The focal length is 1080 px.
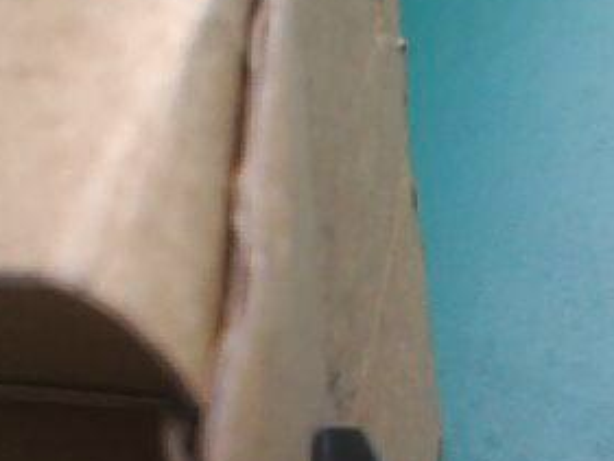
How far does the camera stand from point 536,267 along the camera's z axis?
28.5 cm

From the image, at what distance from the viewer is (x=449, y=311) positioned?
0.932 ft

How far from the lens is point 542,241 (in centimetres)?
28.8

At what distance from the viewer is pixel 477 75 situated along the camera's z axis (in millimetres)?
327

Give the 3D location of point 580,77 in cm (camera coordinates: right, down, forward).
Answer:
(7.9, -4.4, 31.7)

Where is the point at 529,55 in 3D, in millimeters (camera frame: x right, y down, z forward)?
(66, -52, 326)

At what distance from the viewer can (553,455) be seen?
0.842 feet

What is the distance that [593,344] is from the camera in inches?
10.62

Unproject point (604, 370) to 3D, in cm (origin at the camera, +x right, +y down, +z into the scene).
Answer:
(7.2, 3.4, 26.5)

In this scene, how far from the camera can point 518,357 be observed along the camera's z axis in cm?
27.2

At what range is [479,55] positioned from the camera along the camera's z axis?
13.04 inches

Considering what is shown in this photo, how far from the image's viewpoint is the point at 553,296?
0.915 feet
